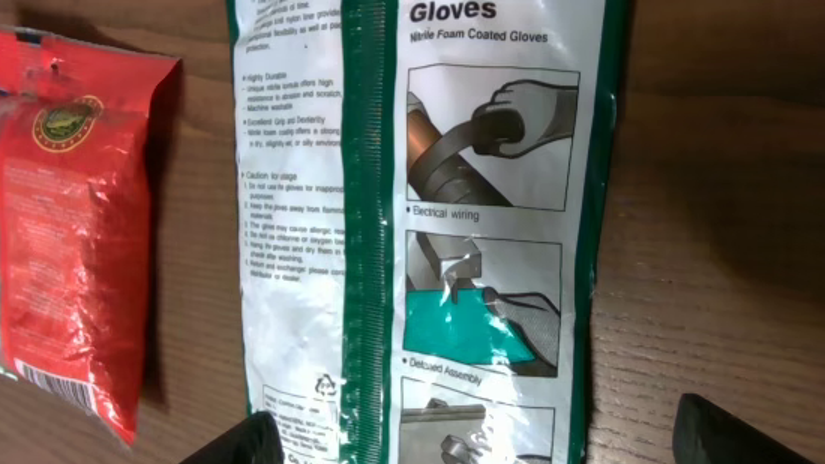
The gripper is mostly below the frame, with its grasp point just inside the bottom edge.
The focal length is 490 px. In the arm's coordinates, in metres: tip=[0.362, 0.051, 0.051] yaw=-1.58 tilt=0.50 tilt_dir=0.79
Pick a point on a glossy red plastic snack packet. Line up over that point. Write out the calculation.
Glossy red plastic snack packet: pixel (71, 87)
Going straight down, the gripper lands at: (524, 378)
Offset right in the image: about -0.186 m
Offset up in the image: about 0.097 m
Image right, in the arm's axes = (cos(yaw), sin(yaw)) = (cos(-1.58), sin(-1.58)) = (-0.009, -1.000)
Image up, in the arm's axes = (-sin(yaw), cos(yaw)) = (1.000, -0.009)
Move = offset right * image right + offset up * image up = -0.186 * (-0.009, -1.000) + 0.097 * (1.000, -0.009) = (0.099, 0.185) m
Target = tip + move = (0.362, 0.051) + (0.099, 0.185) = (0.461, 0.236) m
Length of the move = sqrt(0.099^2 + 0.185^2) = 0.210 m
Already lined up (within 0.02 m)? 0.210 >= 0.02, so no
